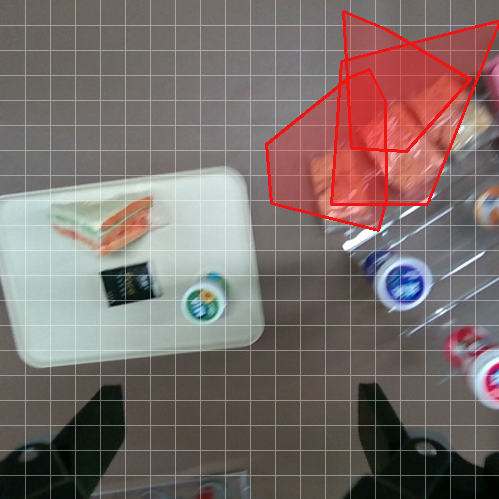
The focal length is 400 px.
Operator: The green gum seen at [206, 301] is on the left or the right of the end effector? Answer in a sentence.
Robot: To grasp the green gum seen at [206, 301], the jaws have to slide left.
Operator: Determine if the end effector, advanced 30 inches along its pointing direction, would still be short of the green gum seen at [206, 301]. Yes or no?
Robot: No
